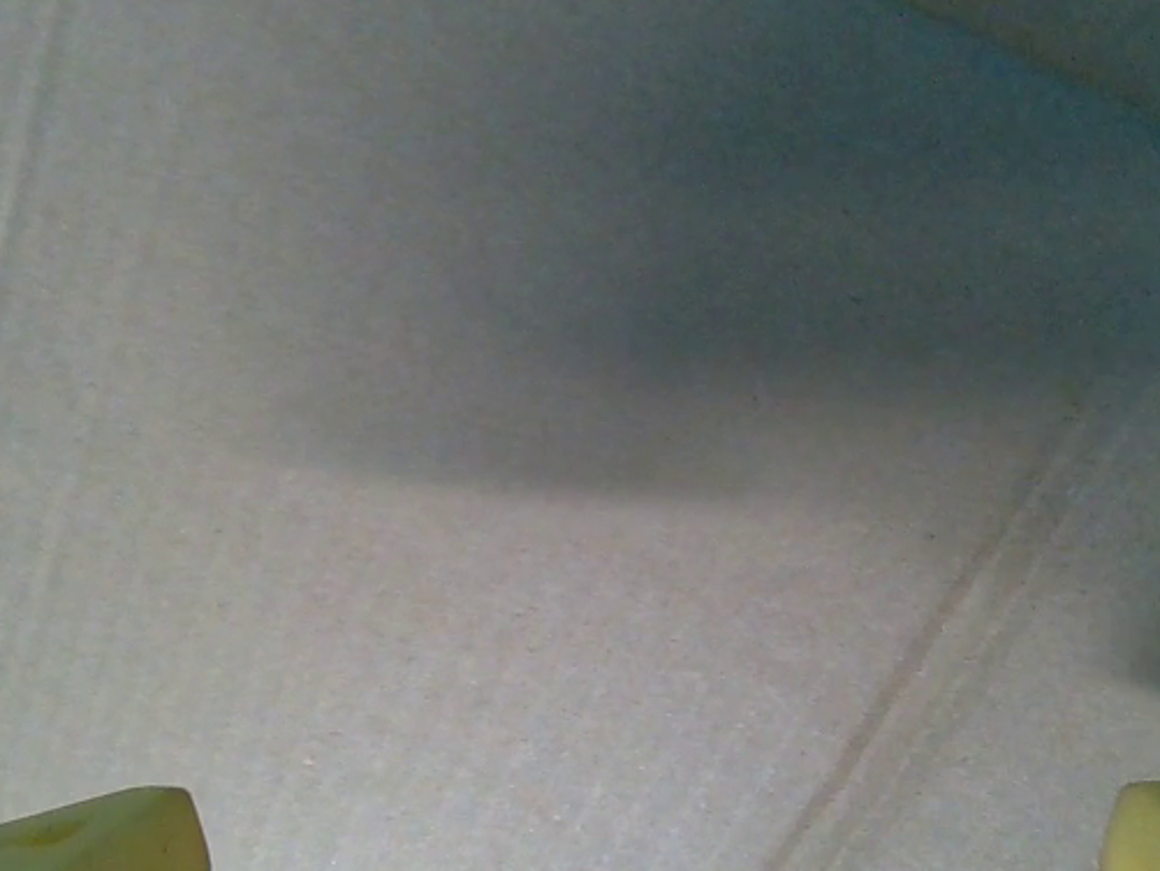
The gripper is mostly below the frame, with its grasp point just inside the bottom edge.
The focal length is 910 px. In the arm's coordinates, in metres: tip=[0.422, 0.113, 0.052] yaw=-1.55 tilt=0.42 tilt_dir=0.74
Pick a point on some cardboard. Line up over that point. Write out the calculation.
Cardboard: pixel (605, 429)
Where the gripper would land: (725, 698)
Gap right in the image ≈ -0.017 m
Gap up in the image ≈ 0.038 m
Image right, in the arm's axes = (cos(yaw), sin(yaw)) = (cos(-1.55), sin(-1.55)) = (0.021, -1.000)
Image up, in the arm's axes = (-sin(yaw), cos(yaw)) = (1.000, 0.021)
Move = gap right · image right + gap up · image up = -0.017 · (0.021, -1.000) + 0.038 · (1.000, 0.021) = (0.038, 0.018) m
Goal = tip + move = (0.422, 0.113) + (0.038, 0.018) = (0.460, 0.131) m
Distance to move = √(0.038² + 0.018²) = 0.042 m
Lined up to begin with (within 0.02 m)? 0.042 ≥ 0.02, so no
